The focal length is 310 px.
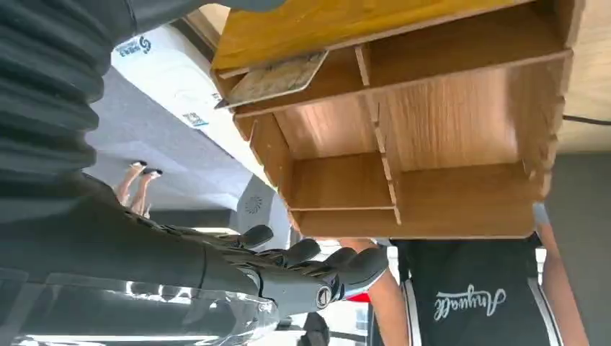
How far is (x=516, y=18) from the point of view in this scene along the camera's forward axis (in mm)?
177

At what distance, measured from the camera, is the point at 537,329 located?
0.727 meters

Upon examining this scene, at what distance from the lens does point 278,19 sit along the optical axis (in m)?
0.209

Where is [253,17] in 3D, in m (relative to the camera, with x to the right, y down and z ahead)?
(-0.038, -0.114, 0.224)

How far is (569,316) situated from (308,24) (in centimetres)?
89.0

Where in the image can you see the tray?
[461, 115]

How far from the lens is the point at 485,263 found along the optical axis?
0.829 meters

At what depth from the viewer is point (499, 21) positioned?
18.0 centimetres

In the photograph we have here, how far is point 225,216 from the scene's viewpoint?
10.645 feet

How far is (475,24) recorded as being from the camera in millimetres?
186

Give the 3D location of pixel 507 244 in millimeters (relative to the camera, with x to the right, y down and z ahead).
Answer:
(556, 190, 853)

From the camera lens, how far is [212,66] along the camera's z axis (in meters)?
0.211
